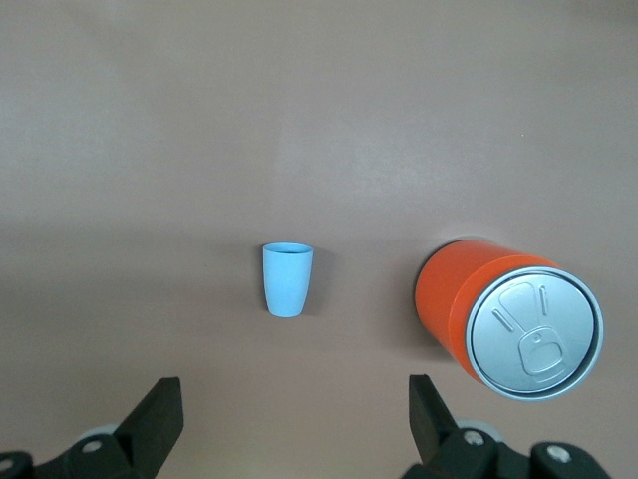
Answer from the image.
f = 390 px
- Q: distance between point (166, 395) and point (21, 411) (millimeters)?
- 749 mm.
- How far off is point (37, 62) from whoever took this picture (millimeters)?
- 595 mm.
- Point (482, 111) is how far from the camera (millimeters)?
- 613 mm.
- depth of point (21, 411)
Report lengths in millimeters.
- 668 mm.
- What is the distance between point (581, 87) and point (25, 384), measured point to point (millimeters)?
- 1052 mm.
